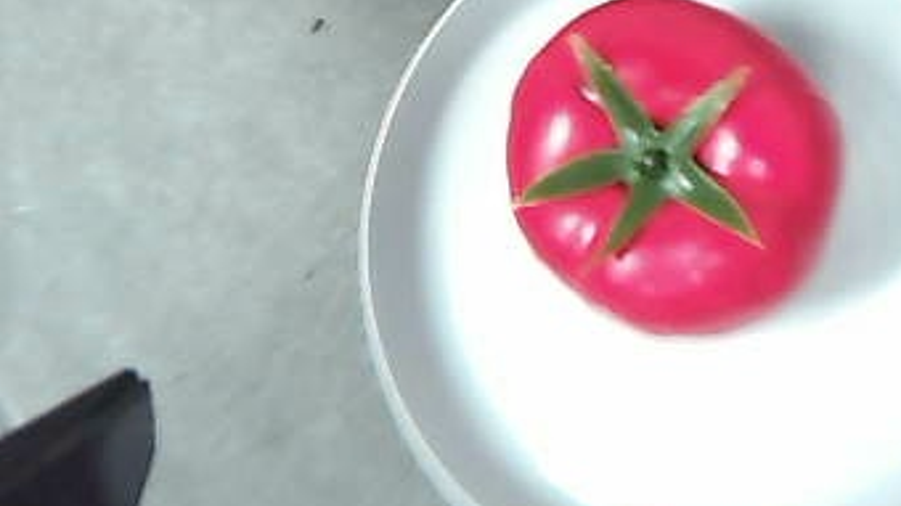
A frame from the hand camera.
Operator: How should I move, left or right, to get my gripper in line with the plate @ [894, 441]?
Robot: right
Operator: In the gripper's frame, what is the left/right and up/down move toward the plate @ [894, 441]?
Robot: right by 7.6 cm and down by 10.2 cm
